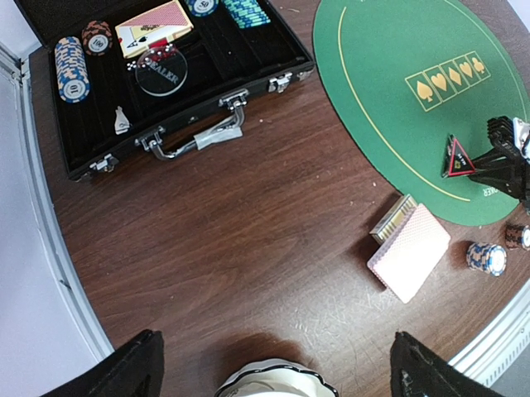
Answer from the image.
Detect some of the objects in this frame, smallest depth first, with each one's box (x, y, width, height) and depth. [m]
1. white bowl: [215, 359, 124, 38]; 0.237 m
2. poker chip stack: [55, 36, 34, 67]; 0.246 m
3. poker chip stack: [82, 21, 31, 35]; 0.261 m
4. playing card box: [115, 0, 78, 58]; 0.277 m
5. poker chip stack: [224, 0, 47, 29]; 0.278 m
6. poker chip stack: [466, 243, 41, 33]; 0.280 m
7. black poker case: [16, 0, 299, 180]; 0.286 m
8. green poker mat: [314, 0, 215, 226]; 0.338 m

